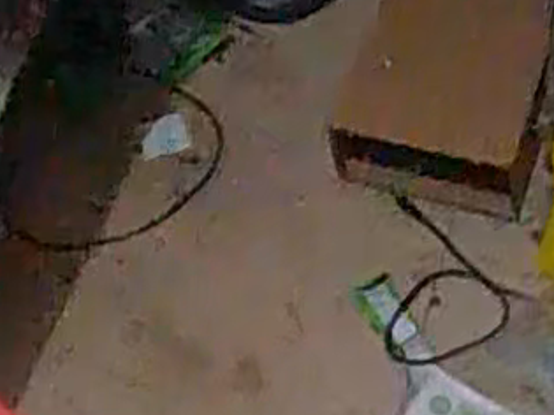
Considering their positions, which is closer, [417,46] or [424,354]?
[424,354]

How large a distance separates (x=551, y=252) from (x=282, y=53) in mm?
276

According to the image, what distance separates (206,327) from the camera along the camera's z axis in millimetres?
816

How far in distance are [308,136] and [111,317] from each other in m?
0.197

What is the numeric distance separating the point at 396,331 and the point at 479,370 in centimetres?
6.4

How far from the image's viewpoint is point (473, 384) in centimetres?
74.1

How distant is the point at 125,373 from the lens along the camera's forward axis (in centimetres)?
79.0

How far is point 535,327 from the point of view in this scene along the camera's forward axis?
2.447 feet

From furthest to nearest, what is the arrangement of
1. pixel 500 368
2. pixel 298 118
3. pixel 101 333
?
pixel 298 118 > pixel 101 333 > pixel 500 368

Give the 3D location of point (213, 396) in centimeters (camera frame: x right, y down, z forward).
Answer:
(-4.0, 12.1, 77.8)

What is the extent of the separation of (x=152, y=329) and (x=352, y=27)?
29.5 cm

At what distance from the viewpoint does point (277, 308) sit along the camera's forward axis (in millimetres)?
815

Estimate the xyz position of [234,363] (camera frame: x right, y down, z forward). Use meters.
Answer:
(-0.027, 0.102, 0.793)

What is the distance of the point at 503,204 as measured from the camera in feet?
2.707

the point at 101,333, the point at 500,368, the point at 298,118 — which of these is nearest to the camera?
the point at 500,368

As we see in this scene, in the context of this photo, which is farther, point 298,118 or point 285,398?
point 298,118

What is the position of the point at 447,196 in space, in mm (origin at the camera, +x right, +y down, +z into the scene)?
(119, -8, 837)

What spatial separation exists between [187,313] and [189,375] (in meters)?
0.053

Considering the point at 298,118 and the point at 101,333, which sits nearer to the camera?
the point at 101,333

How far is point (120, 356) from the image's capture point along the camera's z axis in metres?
0.801

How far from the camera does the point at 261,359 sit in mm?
791

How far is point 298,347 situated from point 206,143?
0.181m

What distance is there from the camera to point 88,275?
2.763 ft
